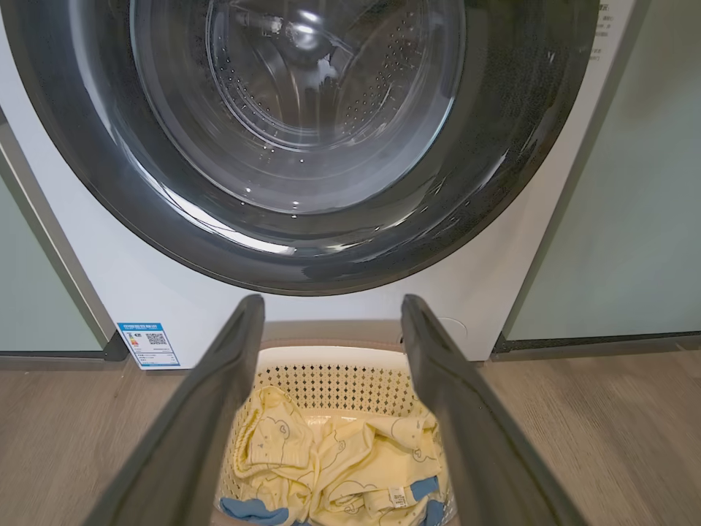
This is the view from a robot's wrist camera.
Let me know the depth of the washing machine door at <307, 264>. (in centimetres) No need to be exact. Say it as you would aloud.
forty-two centimetres

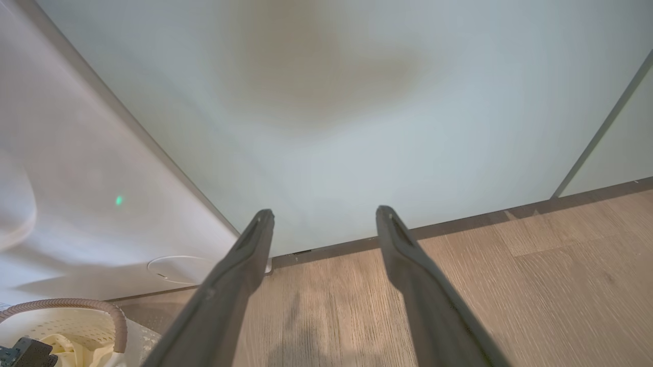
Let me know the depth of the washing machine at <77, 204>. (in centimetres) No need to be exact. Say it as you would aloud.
twenty-four centimetres

